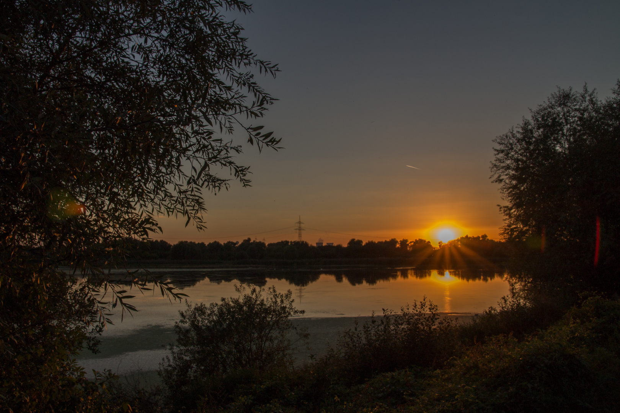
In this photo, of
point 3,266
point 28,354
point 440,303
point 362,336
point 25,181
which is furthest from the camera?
point 440,303

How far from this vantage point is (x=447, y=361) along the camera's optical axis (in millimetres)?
6922

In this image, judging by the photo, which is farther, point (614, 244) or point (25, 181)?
point (614, 244)

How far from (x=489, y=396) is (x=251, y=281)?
1169 inches

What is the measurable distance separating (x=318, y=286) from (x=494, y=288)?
14471 mm

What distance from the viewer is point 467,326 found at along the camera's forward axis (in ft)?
37.3

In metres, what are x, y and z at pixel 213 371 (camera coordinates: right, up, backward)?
(-2.00, -3.40, -7.48)

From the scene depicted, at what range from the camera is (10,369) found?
3.07 metres

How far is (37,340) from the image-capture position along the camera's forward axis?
353cm

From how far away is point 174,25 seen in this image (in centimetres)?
399

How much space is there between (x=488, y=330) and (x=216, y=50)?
10.4 meters

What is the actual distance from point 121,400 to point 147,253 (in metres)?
2.75

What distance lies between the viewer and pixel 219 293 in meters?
23.9

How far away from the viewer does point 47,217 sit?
7.46 ft

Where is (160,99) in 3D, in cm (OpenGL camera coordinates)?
(-131, 94, -317)

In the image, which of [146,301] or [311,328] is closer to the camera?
[311,328]

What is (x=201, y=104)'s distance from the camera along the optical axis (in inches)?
90.5

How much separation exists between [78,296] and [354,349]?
17.8ft

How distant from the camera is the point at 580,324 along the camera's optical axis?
734 cm

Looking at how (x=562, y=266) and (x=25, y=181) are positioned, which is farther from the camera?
(x=562, y=266)

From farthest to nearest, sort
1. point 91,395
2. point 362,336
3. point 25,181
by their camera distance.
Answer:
point 362,336, point 91,395, point 25,181

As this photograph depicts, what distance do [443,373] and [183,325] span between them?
34.5 feet

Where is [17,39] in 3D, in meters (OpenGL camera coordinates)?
(-2.48, 1.42, -3.06)
